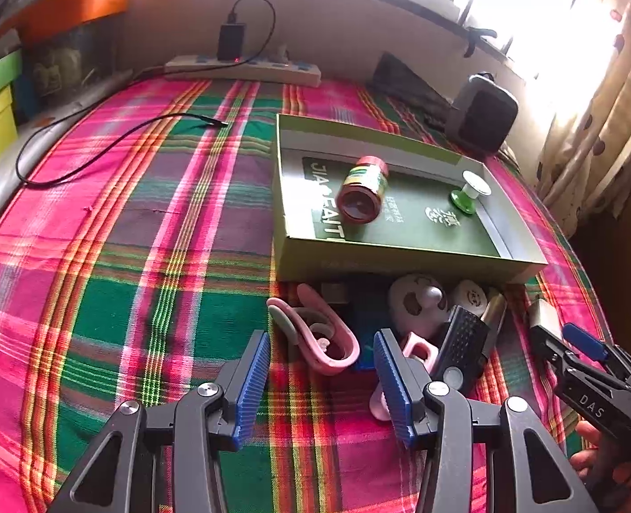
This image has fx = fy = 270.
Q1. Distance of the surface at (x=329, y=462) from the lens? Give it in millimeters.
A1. approximately 100 mm

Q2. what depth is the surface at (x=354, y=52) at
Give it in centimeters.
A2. approximately 42.6 cm

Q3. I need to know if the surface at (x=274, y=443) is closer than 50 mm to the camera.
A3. no

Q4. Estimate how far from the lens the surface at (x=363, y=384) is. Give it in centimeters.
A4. approximately 12.8 cm

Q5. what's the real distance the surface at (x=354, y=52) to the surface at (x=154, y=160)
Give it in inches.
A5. approximately 17.5 in

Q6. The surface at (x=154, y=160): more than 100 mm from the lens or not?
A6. yes

